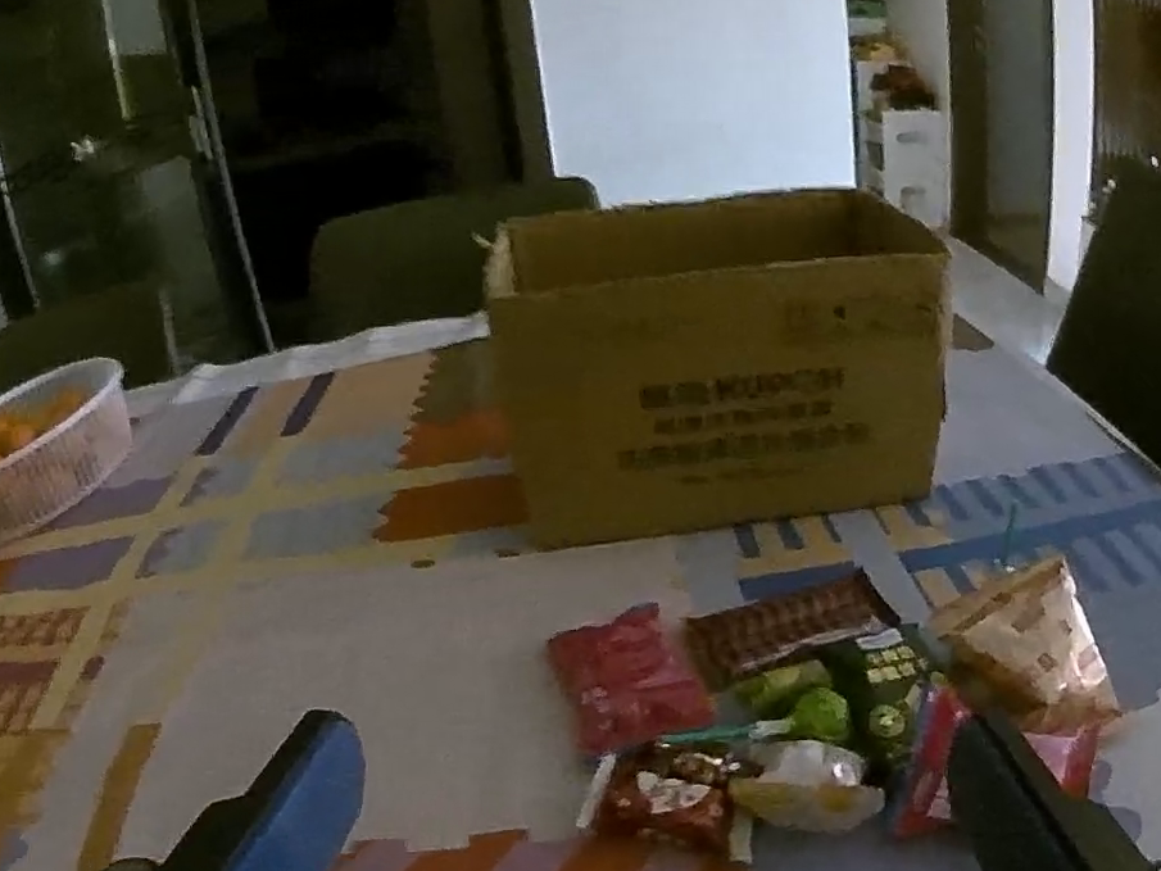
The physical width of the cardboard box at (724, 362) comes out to 227 mm.
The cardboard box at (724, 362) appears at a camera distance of 379 mm.
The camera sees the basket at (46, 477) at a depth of 530 mm.
